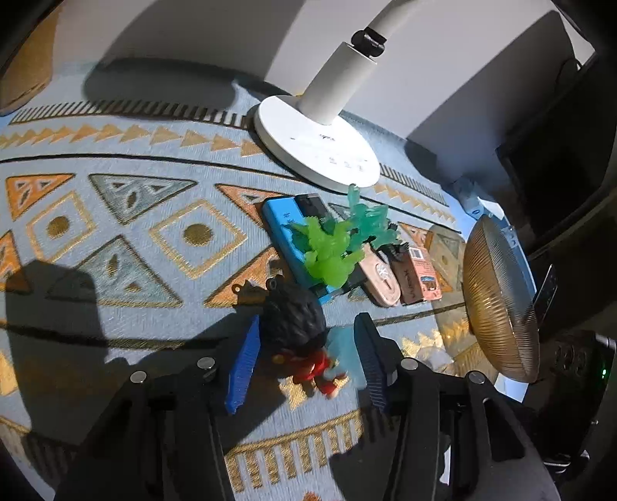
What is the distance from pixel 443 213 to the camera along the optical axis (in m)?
0.370

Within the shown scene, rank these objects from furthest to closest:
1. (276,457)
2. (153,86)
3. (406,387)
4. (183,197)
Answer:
(153,86) > (183,197) > (276,457) > (406,387)

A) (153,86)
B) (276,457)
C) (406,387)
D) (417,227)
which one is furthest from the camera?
(417,227)

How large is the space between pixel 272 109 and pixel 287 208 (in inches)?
5.18

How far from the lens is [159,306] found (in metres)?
0.105

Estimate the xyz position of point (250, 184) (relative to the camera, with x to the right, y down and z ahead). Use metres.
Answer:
(-0.043, -0.056, 0.174)

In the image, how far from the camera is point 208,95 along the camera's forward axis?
0.657 feet

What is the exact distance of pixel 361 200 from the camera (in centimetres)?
24.2

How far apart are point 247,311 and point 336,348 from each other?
54mm

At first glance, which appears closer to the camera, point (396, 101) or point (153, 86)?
point (153, 86)

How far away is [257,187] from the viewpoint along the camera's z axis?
17.6 cm

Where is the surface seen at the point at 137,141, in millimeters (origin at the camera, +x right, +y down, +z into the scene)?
(-134, -92, 136)

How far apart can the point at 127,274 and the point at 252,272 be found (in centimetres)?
7.6

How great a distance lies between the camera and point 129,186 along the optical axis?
12.1 centimetres

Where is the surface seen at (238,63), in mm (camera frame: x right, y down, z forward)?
(-86, -245, 216)

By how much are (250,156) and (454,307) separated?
0.286 metres

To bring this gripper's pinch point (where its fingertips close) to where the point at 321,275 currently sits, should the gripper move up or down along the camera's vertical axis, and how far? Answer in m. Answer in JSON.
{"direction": "up", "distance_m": 0.024}

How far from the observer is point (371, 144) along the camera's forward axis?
1.095 feet

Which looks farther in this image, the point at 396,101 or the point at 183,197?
the point at 396,101

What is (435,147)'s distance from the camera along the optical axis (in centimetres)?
39.4

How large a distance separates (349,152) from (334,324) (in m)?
0.188

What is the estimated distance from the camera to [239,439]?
0.303ft

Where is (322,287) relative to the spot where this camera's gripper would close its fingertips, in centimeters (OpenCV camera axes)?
(1.0, -1.6, 1.8)

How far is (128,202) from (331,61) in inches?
9.09

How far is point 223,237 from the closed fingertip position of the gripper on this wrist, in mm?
71

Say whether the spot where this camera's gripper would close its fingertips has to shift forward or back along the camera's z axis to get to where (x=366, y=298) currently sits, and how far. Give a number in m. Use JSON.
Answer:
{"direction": "forward", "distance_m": 0.051}
